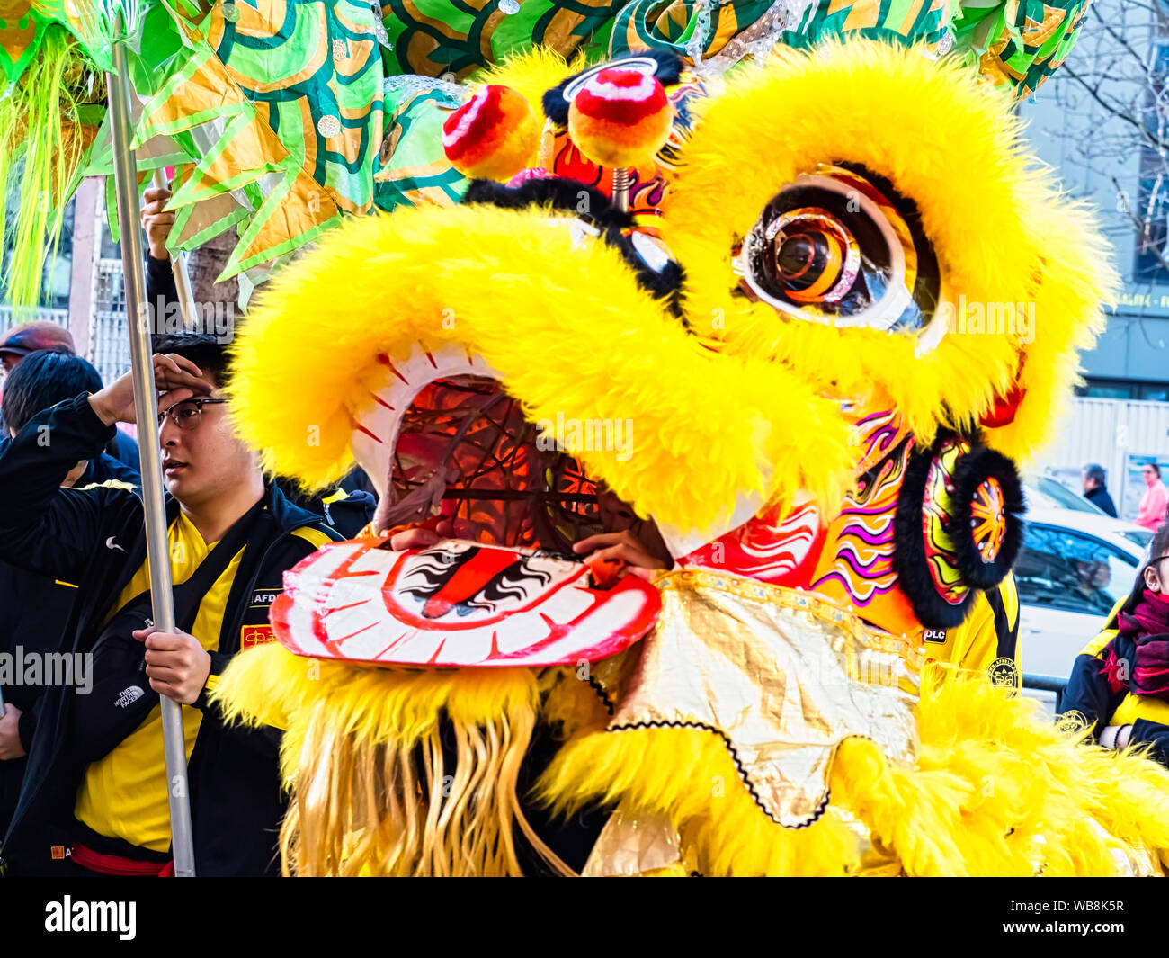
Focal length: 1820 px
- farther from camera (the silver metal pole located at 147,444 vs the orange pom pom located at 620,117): The silver metal pole.
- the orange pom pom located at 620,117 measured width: 10.6 cm.
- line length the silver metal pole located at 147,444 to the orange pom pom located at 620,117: 83.3 cm.
